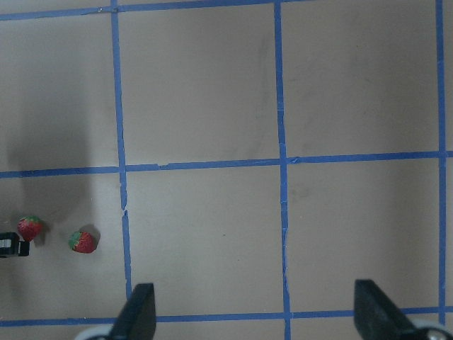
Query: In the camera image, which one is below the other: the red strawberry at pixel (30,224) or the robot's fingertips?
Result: the robot's fingertips
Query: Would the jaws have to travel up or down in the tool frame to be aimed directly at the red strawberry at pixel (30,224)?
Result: down
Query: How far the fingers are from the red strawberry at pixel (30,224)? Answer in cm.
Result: about 44.0 centimetres
